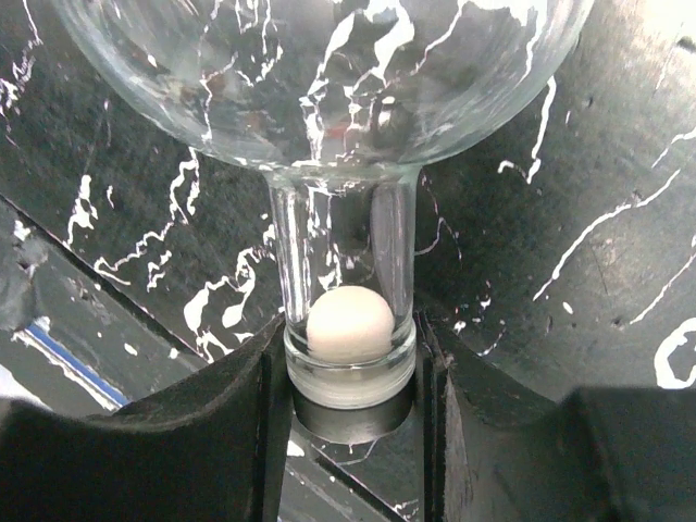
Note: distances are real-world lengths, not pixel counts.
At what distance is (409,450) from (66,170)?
18.5 cm

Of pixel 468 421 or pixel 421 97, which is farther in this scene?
pixel 421 97

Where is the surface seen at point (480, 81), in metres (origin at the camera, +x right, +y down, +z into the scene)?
(0.025, -0.034, 0.088)

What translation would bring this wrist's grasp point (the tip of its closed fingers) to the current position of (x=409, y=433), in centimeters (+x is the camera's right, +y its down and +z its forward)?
(2.2, 5.3, 4.5)

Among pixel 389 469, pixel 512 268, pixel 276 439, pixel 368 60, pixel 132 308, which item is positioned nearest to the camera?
pixel 368 60

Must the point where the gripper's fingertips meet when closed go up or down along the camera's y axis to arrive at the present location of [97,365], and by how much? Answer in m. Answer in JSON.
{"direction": "down", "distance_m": 0.038}

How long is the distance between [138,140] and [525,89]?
143mm

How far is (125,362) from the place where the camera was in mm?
252

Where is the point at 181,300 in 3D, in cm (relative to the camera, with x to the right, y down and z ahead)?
(-7.2, 1.7, 21.1)

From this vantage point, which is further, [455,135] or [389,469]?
[389,469]

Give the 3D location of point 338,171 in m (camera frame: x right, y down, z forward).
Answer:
(-0.002, -0.018, 0.098)

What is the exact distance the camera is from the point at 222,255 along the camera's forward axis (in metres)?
0.190

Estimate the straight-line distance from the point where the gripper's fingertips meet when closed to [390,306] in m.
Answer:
0.033

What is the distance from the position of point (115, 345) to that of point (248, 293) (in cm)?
10.0

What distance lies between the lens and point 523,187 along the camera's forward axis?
13.4 centimetres

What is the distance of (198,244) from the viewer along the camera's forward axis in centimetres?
19.2

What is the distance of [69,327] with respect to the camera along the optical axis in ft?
0.844

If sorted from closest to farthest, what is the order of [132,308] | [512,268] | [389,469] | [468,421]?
[468,421] → [512,268] → [389,469] → [132,308]

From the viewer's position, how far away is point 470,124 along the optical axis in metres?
0.095

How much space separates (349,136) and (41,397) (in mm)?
298

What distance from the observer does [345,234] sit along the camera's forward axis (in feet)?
0.355

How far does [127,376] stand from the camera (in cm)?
25.8

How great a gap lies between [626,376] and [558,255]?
4.9cm

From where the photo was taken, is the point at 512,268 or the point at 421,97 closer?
the point at 421,97

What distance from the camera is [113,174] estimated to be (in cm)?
19.3

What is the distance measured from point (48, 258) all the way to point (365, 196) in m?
0.200

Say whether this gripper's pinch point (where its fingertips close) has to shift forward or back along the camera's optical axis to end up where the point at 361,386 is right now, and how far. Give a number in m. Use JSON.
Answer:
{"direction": "back", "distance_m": 0.035}
